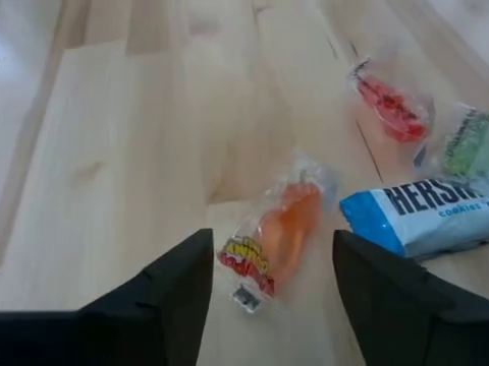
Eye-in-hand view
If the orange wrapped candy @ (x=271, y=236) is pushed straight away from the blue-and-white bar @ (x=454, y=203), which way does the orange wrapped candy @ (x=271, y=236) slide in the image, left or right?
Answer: Left
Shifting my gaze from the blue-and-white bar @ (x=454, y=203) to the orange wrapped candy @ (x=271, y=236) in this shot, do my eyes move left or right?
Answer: Left
